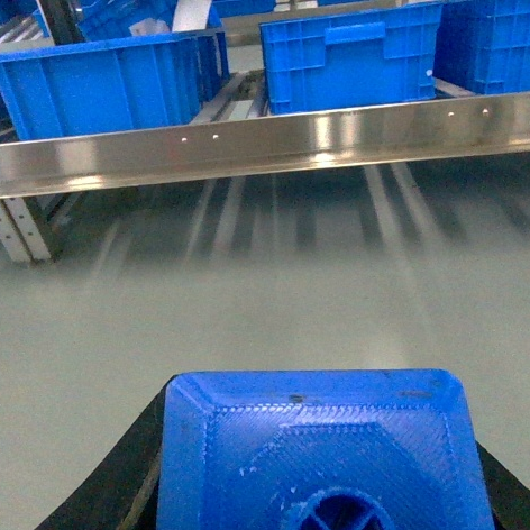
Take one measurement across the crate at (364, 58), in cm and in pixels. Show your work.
Physical span ≈ 30.8 cm
Edges: (266, 71), (434, 50)
Apparent span = √((434 - 266)² + (71 - 50)²) = 169 px
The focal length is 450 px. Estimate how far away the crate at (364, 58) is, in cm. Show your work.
Distance = focal length · physical span / apparent span = 450 · 30.8 / 169 = 82.0 cm
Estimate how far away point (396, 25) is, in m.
0.797
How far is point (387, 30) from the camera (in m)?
0.801
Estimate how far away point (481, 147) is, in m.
0.806
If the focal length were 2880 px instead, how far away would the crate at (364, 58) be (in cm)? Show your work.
Distance = focal length · physical span / apparent span = 2880 · 30.8 / 169 = 524.9 cm
